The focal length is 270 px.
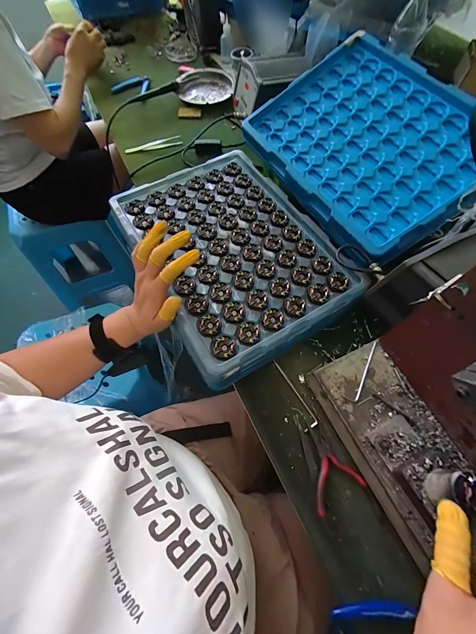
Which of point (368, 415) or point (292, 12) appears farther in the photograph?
point (292, 12)

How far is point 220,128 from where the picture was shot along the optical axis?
0.633 metres

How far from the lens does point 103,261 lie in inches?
57.15

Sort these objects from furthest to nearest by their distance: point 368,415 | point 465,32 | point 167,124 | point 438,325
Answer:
point 465,32 > point 167,124 > point 368,415 > point 438,325

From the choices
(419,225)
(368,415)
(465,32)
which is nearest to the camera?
(368,415)

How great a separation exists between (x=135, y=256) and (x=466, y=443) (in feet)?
1.463

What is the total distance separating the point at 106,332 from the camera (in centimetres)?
40.1

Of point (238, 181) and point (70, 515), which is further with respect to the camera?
point (238, 181)

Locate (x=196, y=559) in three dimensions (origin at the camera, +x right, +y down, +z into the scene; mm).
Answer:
(-33, 193, 217)

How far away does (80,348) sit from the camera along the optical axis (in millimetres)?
387

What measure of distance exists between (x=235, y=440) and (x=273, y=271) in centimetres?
32.4

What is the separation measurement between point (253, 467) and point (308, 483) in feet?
0.749

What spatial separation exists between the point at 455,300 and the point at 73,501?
14.67 inches

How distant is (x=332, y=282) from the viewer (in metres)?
0.405

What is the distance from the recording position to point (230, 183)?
50.3 cm

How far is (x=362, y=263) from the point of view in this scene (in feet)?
1.316

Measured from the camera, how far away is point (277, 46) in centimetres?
75.7

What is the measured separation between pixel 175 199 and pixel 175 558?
19.15 inches

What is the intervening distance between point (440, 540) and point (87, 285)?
51.70 inches

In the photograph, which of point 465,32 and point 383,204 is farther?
point 465,32

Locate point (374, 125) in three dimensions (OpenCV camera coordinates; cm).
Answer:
(23.0, -32.3, 45.9)

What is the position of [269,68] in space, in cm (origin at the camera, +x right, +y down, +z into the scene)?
(7.4, -58.7, 64.3)

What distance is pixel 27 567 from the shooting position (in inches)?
6.21
